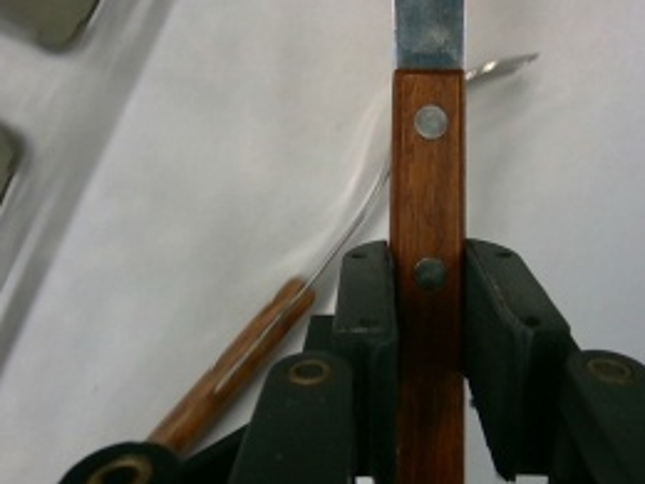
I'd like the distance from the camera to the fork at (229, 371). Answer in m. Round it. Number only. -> 0.18
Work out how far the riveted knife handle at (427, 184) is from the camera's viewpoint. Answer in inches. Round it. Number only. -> 3
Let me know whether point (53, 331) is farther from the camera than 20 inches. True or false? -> false
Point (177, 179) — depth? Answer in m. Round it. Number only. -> 0.19
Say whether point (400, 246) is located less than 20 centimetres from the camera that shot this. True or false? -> true
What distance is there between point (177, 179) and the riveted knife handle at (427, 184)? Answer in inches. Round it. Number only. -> 5
